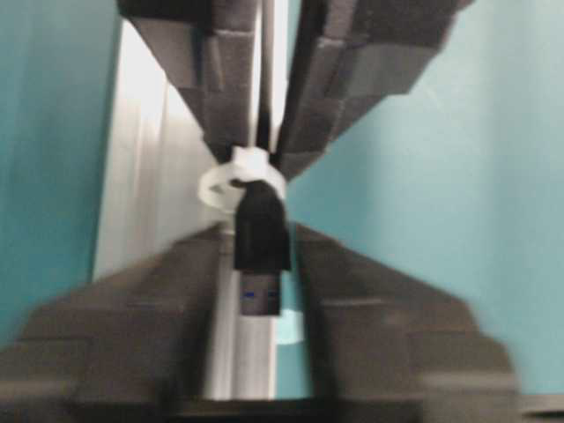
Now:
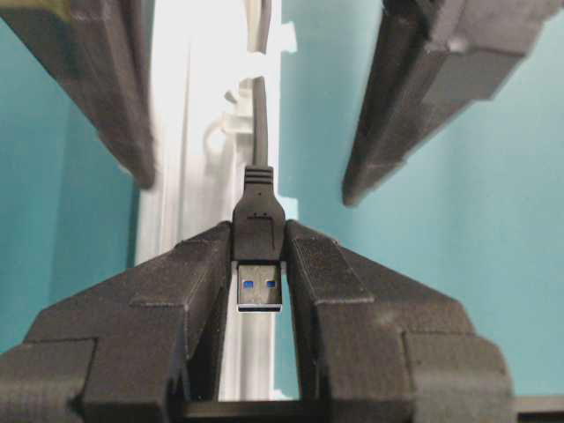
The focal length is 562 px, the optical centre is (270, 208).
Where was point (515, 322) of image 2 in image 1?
out of view
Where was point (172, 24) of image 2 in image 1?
[143, 80]
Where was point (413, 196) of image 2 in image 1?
hidden
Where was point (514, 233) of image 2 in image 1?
out of view
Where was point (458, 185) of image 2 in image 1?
[513, 294]
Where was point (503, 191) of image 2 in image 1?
out of view
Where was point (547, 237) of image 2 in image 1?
out of view
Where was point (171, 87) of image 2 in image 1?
[139, 166]
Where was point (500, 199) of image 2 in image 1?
out of view
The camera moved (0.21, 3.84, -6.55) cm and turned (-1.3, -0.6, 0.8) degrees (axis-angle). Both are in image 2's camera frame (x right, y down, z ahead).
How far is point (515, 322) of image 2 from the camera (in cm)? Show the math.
In image 1: out of view, so can't triangulate
Depth ≈ 26.5 cm
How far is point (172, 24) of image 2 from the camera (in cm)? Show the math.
In image 1: (143, 80)
Lens distortion: small
Without the rotation = (143, 80) rotated by (1.3, 0.6, -0.8) degrees = (147, 69)
Disparity in y = 69 - 24 = 45 px
Pixels from centre = 69 - 208 = -139 px
Depth = (focal length · move down - pixels from centre · move ahead) / disparity = (562 · 3.84 - (-139) · (-6.55)) / 45 = (2158.08 - 910.45) / 45 = 1247.63 / 45 = 27.7 cm
